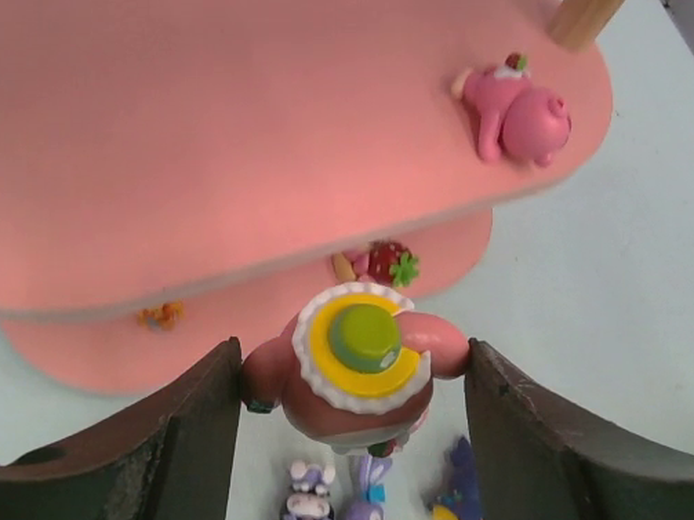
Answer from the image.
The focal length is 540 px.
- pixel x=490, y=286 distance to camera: 47.7 cm
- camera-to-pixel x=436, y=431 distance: 41.1 cm
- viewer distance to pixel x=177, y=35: 27.4 cm
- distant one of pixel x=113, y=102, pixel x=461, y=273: pixel x=461, y=273
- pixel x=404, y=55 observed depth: 30.1 cm
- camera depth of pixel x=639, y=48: 67.3 cm
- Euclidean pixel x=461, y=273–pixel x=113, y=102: 29.0 cm
